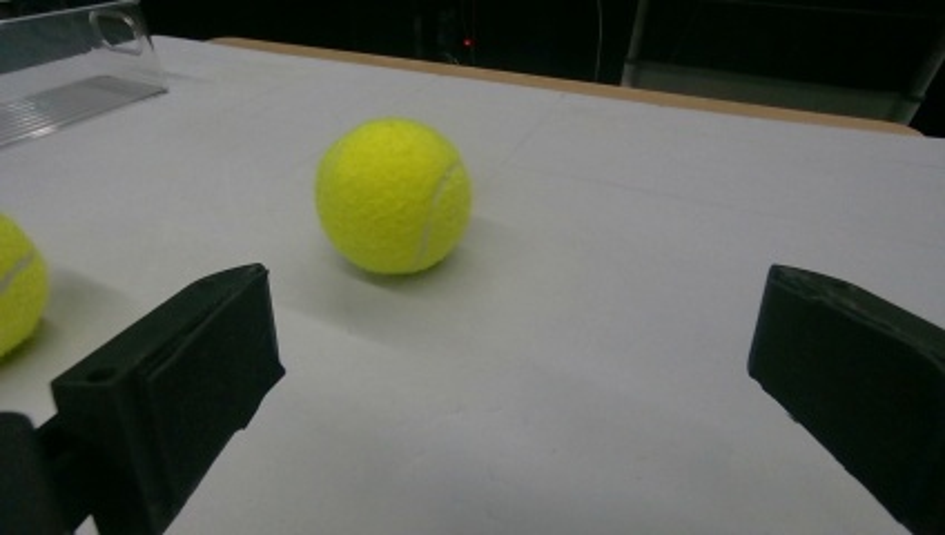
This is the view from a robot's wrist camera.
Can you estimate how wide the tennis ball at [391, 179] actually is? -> 0.063 metres.
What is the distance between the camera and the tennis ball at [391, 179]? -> 0.181 metres.
